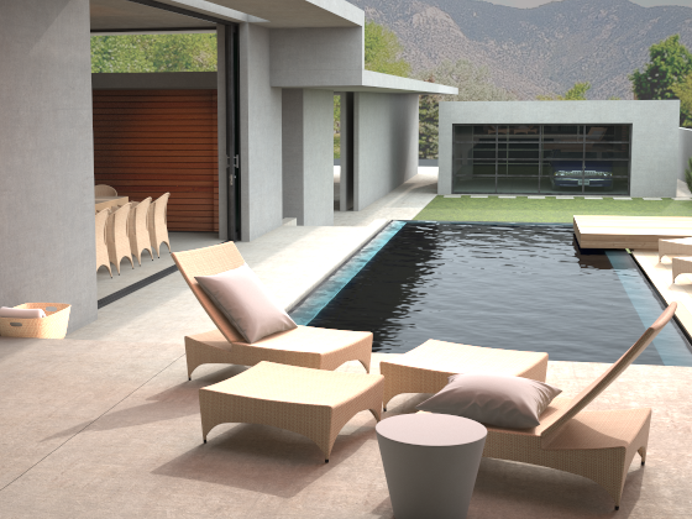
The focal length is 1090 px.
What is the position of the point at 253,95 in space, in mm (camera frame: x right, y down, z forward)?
(-1402, -2490, 16488)

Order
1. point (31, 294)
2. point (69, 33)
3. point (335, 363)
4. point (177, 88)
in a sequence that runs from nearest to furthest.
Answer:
1. point (335, 363)
2. point (31, 294)
3. point (69, 33)
4. point (177, 88)

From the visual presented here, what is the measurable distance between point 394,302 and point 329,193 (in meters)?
11.8

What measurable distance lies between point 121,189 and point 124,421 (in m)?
15.8

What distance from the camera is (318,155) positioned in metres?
21.8

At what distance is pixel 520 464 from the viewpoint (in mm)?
5502

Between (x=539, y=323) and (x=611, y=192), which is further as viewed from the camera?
(x=611, y=192)

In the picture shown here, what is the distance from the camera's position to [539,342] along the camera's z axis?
967 cm

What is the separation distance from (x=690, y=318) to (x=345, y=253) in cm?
554

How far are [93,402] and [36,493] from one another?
1.55 meters

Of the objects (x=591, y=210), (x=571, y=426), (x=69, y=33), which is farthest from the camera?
(x=591, y=210)

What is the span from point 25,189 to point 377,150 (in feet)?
73.1

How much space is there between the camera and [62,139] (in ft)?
31.4

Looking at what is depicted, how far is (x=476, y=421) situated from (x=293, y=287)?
25.2 ft

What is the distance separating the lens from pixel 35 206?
9.07 meters

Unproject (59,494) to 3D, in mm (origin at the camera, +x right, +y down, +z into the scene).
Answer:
(-1317, 1083, 4974)

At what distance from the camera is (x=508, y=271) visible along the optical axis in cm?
1371

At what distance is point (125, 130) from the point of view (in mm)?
21178

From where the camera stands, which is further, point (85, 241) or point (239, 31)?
point (239, 31)

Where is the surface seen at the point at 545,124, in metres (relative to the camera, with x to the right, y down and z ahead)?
(5.83, -3.98, 32.43)

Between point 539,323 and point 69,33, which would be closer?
point 69,33

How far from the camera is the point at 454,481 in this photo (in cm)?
457

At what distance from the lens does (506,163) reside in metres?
32.8
